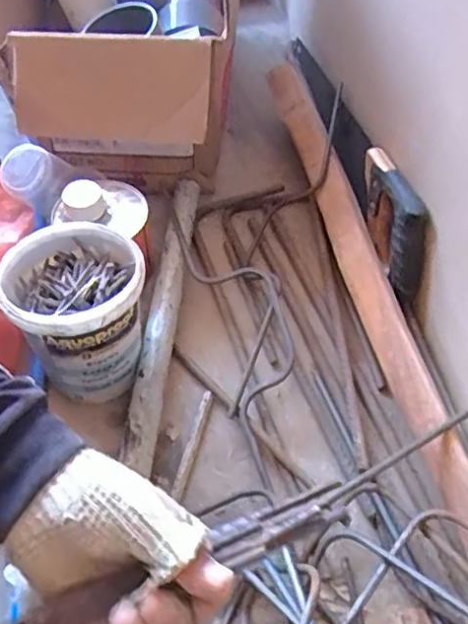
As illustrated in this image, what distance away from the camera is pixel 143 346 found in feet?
2.045

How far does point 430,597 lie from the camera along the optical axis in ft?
1.693

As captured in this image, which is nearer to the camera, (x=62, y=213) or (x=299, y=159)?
(x=62, y=213)

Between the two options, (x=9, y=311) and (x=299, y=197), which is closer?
(x=9, y=311)

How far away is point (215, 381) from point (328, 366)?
0.117 m

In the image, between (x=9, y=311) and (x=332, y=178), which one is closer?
(x=9, y=311)

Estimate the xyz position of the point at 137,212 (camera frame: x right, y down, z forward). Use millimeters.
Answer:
(-104, -108, 669)

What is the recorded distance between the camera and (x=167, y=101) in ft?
2.139

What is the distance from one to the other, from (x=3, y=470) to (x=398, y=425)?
398 millimetres

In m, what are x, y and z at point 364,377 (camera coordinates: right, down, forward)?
(0.130, 0.064, 0.649)

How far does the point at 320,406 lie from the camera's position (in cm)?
62.7

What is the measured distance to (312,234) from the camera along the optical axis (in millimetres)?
735

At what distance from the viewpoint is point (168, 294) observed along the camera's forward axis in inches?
25.74

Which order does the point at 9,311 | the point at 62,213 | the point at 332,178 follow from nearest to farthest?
the point at 9,311 → the point at 62,213 → the point at 332,178

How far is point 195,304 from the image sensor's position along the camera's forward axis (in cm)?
68.4

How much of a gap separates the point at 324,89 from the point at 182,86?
1.046 ft

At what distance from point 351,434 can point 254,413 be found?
9.1cm

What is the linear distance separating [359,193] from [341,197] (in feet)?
0.101

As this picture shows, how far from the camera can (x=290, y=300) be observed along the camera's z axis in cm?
71.2

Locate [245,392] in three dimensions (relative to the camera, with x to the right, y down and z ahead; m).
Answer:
(0.011, 0.077, 0.626)

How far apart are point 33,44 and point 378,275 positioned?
1.435ft

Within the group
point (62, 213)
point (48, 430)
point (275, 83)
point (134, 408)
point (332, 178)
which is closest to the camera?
point (48, 430)

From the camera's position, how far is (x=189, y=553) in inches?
13.42
